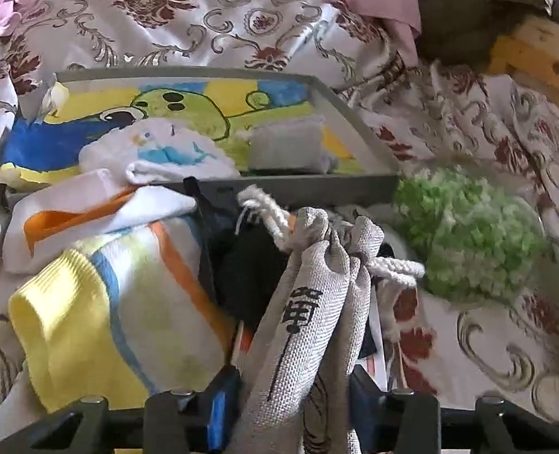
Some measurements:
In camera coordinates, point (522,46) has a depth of 65.3 centimeters.
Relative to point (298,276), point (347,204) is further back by 22.1 centimeters.
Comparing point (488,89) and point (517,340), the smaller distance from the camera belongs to point (517,340).
